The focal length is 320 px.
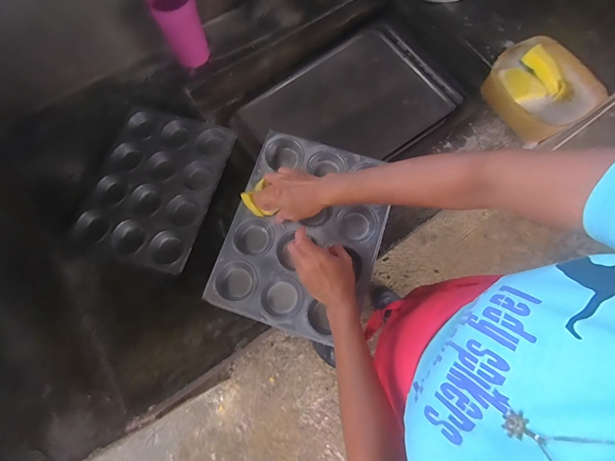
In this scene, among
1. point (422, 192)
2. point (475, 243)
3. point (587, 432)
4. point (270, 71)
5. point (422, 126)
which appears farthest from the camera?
point (475, 243)

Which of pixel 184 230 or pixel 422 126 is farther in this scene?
pixel 422 126

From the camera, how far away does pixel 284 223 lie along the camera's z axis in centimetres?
53.5

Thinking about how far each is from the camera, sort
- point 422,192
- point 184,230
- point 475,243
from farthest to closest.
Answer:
point 475,243, point 184,230, point 422,192

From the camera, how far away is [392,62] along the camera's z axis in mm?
847

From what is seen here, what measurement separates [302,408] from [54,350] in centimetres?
96.2

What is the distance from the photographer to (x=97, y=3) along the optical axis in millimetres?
614

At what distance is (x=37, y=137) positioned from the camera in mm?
665

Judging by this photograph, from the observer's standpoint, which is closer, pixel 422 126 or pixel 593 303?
pixel 593 303

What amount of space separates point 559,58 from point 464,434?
793mm

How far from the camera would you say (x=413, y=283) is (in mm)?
1324

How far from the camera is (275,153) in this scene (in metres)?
0.572

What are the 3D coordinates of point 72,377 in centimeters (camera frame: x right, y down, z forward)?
(-35.2, 22.1, 47.7)

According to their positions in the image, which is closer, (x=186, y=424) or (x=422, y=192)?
(x=422, y=192)

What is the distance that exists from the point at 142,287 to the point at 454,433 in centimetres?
55.8

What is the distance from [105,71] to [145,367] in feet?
2.035

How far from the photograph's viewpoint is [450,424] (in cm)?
22.9

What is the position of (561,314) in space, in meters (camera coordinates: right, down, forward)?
(0.162, 0.054, 0.203)

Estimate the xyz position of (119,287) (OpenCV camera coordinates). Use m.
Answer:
(-0.347, 0.104, 0.587)

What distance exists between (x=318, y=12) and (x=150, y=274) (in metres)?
0.776

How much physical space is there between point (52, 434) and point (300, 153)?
0.527 meters

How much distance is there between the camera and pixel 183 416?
3.988ft

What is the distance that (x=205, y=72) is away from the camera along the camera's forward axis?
2.470ft
